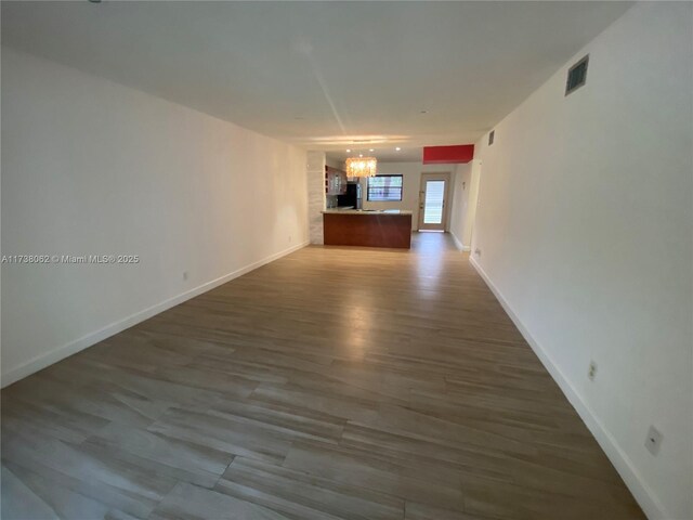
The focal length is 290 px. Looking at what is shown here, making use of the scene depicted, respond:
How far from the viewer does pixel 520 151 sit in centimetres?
327

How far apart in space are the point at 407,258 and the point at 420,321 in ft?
10.0

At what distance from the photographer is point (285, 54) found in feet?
6.95

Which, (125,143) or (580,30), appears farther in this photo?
(125,143)

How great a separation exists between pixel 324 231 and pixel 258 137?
3120 millimetres

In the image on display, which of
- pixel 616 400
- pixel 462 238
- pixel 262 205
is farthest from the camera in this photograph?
pixel 462 238

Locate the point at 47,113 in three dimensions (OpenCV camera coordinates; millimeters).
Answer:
(-2305, -1130, 2199)

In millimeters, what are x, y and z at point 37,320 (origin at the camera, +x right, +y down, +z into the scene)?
(-2422, 471, 2238)

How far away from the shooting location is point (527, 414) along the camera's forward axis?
1.85 metres

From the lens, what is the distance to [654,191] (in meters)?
1.32

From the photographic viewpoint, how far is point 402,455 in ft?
5.12

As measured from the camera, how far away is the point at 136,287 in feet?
9.97

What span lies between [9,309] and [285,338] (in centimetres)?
203

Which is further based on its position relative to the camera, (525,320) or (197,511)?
(525,320)

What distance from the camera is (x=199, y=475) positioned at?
1.46 meters

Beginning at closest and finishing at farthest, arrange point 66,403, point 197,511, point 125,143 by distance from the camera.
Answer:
point 197,511, point 66,403, point 125,143

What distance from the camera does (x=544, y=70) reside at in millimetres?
2391

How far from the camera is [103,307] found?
2.73 metres

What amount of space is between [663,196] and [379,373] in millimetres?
1918

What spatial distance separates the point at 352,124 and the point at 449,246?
439cm

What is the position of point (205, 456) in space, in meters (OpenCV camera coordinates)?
(-0.77, 1.07, 1.56)

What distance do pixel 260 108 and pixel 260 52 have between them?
150 centimetres

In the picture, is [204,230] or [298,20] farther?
[204,230]
